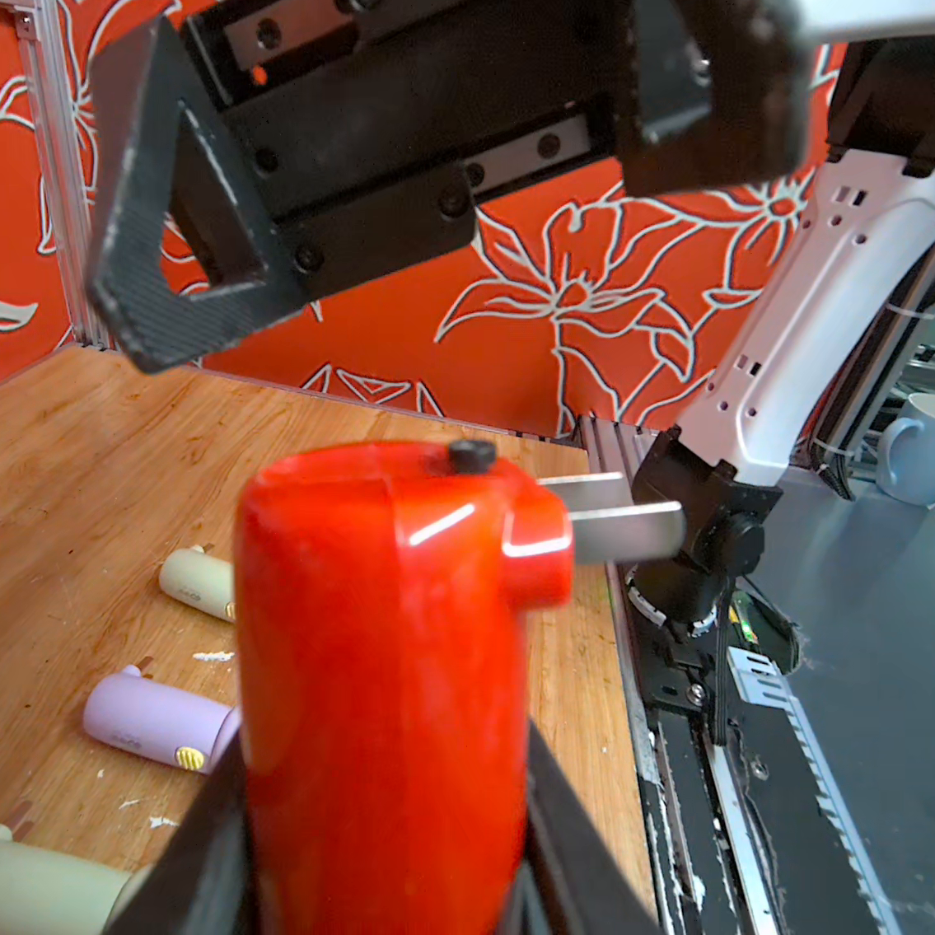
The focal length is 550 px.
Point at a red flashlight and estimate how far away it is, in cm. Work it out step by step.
Position in the image: (376, 674)
Edge pixels: (240, 687), (527, 687)
Size in the image = 527 − 240 = 287 px
True size ≈ 3.3 cm
Distance from the camera = focal length × true size ÷ size in the image = 550 × 3.3 ÷ 287 = 6.3 cm
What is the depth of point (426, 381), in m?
0.79
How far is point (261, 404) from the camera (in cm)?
69.7
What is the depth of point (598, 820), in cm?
33.1
